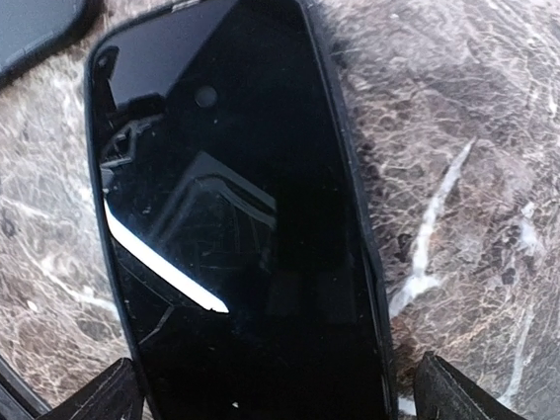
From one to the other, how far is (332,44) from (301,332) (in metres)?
0.09

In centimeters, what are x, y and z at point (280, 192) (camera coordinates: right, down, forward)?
(0.0, -0.5, 9.2)

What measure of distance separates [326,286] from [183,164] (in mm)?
53

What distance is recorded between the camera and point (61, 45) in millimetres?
98

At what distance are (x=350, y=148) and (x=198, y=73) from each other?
0.05 meters

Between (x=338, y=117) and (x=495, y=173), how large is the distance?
54mm

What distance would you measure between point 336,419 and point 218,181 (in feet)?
0.27

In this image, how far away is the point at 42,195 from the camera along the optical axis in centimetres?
10.4

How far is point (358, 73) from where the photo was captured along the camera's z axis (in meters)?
0.09

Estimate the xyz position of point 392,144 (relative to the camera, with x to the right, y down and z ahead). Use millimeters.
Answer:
(33, -19, 94)

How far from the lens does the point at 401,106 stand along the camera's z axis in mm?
93

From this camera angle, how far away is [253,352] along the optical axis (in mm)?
94

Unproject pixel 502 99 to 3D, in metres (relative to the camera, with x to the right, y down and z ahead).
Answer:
(0.073, -0.036, 0.091)

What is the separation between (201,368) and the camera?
0.10 m

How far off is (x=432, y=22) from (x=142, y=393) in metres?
0.16

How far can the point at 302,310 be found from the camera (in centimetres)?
9.2

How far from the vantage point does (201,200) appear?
94 millimetres

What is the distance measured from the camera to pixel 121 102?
0.312 feet
